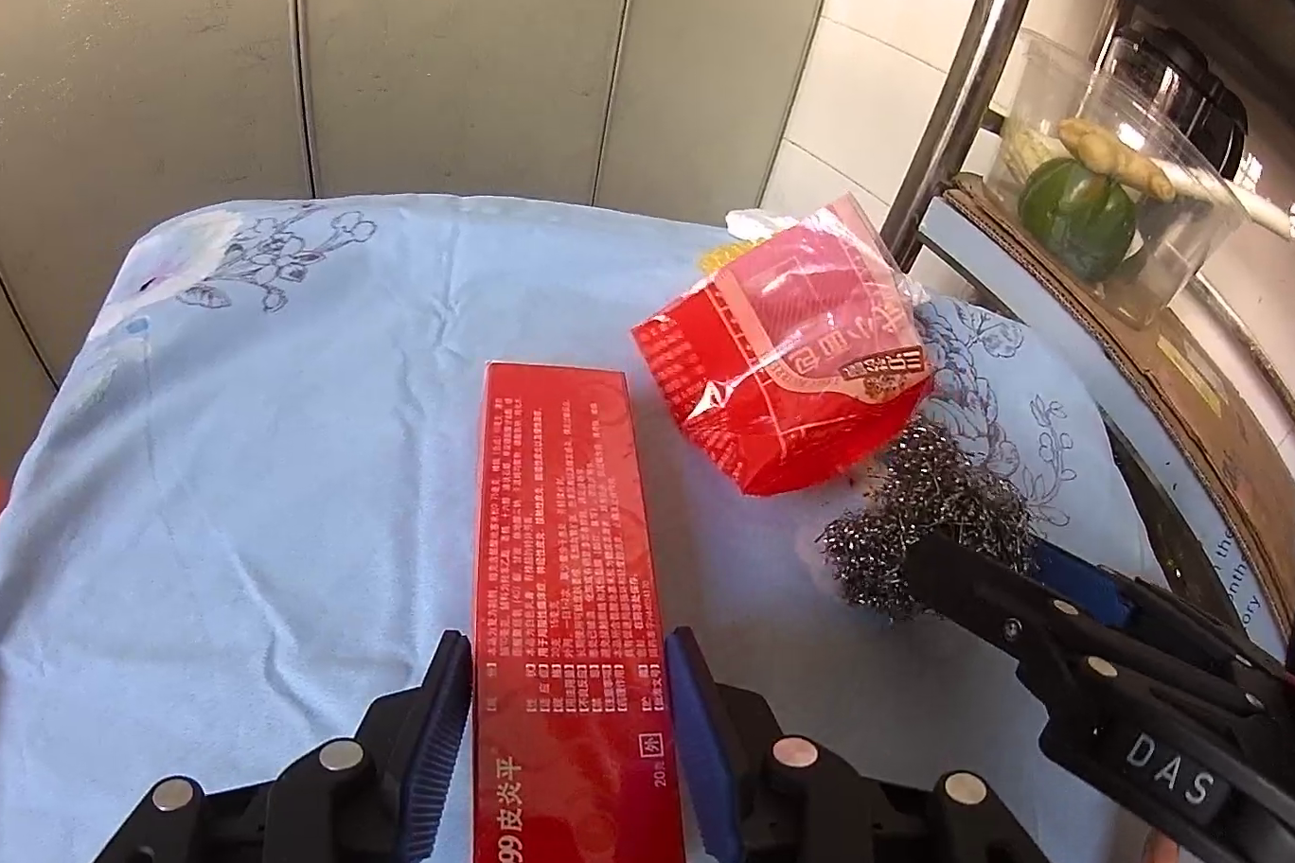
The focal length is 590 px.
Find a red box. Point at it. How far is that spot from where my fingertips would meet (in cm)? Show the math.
Where the fingertips would meet: at (570, 652), depth ≈ 13.1 cm
Red box: at (576, 785), depth ≈ 10.2 cm
Forward = object depth - fingertip depth = 10.2 - 13.1 = -2.9 cm
Right of the fingertips ≈ 0.1 cm
Down from the fingertips ≈ 1.9 cm
Distance = sqrt(forward^2 + right^2 + down^2) = sqrt((-2.9)^2 + 0.1^2 + 1.9^2) = 3.5 cm
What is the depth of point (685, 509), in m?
0.177
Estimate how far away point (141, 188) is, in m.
0.427
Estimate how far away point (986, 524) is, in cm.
13.9
